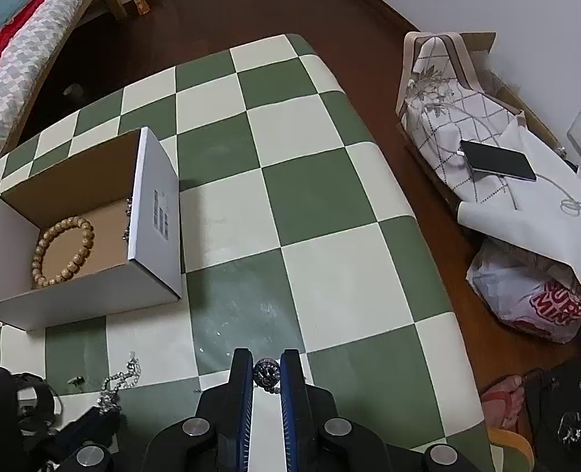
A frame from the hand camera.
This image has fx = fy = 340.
Distance of pixel column 67, row 76 from the lens in cm?
139.4 cm

Check whether the distance from the camera to pixel column 504, row 370 exceeds 100 cm. True or false?
false

Tell me if pixel column 91, row 9 is beyond 300 cm from the camera. True or false?
false

Compute the depth of pixel column 99, row 313 in camera coordinates. In cm, please.
23.6 cm

Pixel column 498, row 226 — depth in cm?
47.5 cm

